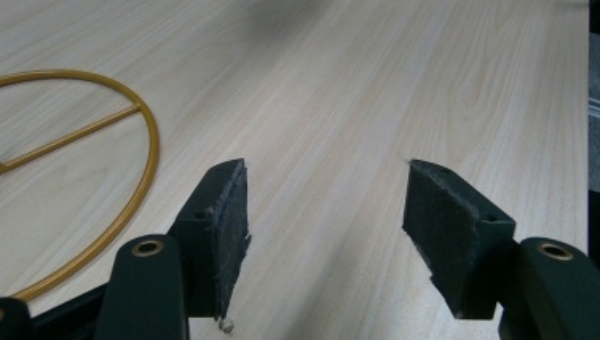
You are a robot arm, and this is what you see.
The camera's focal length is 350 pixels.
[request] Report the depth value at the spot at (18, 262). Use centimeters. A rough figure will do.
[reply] About 15cm.
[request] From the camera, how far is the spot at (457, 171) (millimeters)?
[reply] About 194mm.
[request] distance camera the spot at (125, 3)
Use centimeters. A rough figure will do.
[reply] About 28cm.
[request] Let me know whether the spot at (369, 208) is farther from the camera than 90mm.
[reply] Yes.
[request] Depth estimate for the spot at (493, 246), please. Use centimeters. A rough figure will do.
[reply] About 7cm.
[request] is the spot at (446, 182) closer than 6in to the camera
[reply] Yes.
